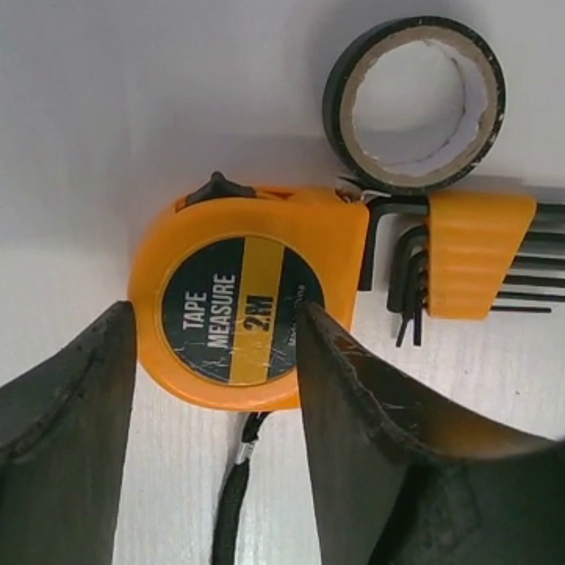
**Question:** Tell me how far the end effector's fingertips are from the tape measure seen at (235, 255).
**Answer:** Close to 1.8 cm.

